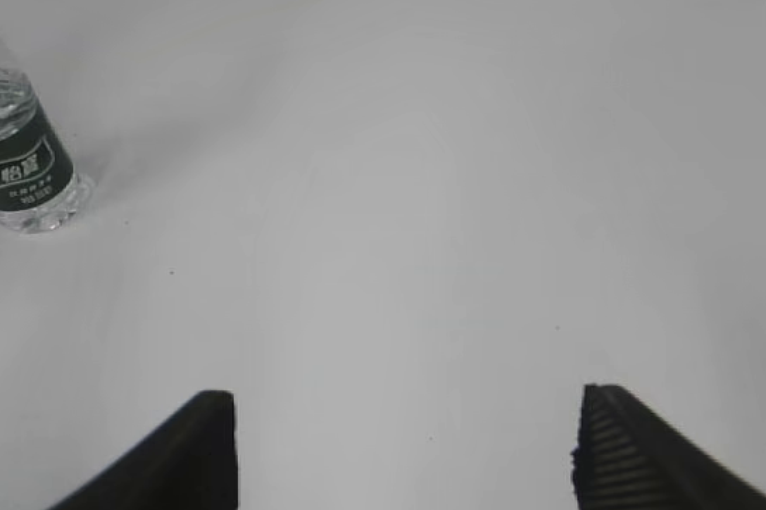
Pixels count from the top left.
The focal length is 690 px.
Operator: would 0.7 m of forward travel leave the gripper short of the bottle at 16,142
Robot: no
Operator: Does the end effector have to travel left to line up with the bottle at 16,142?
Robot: yes
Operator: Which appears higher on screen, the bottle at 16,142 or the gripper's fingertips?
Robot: the bottle at 16,142
